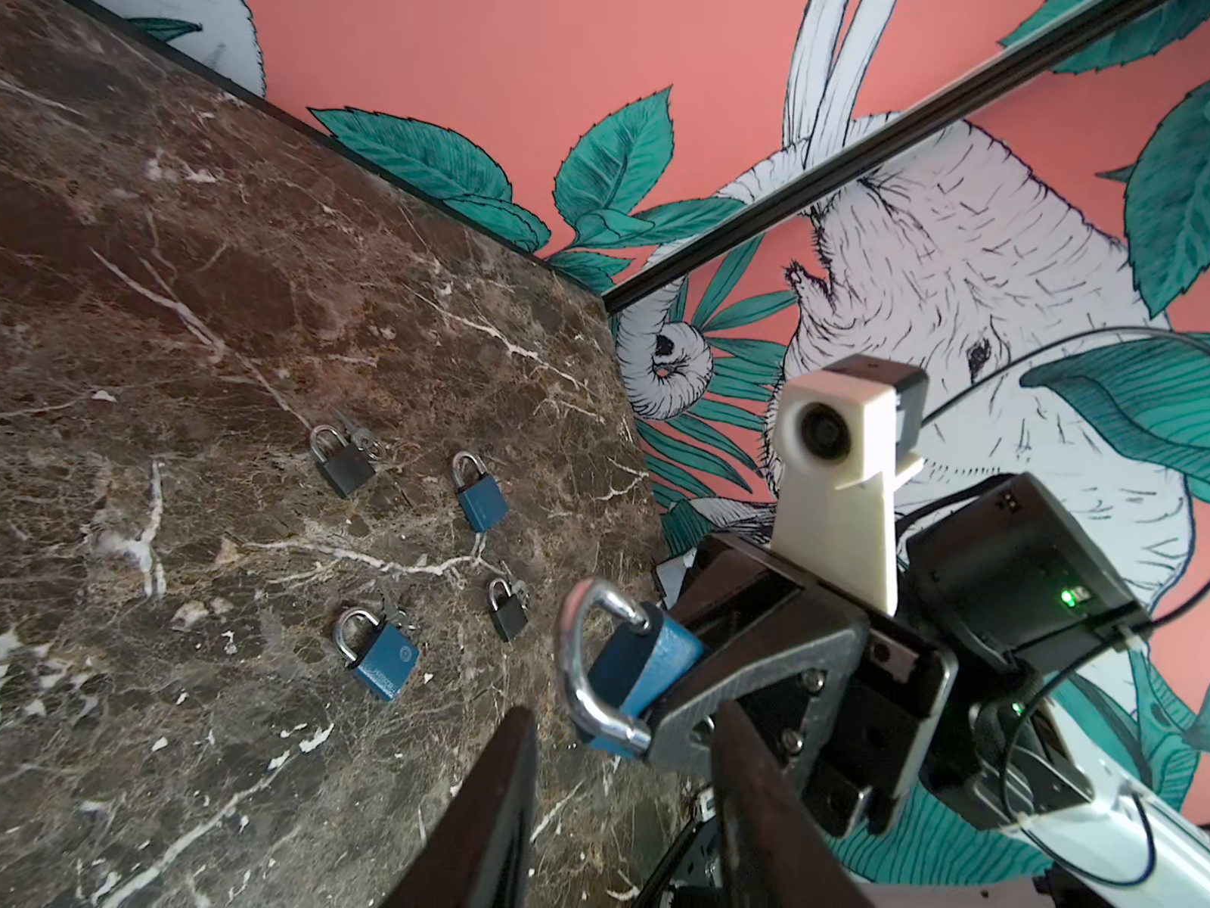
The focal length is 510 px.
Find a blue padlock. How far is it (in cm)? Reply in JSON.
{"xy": [477, 489], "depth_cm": 47.5}
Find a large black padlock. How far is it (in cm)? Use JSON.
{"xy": [346, 467], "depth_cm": 37.7}
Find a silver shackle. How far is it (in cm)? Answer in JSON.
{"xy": [598, 716], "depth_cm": 12.2}
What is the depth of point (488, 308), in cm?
60.5
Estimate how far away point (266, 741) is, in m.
0.29
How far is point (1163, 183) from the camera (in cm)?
58.9
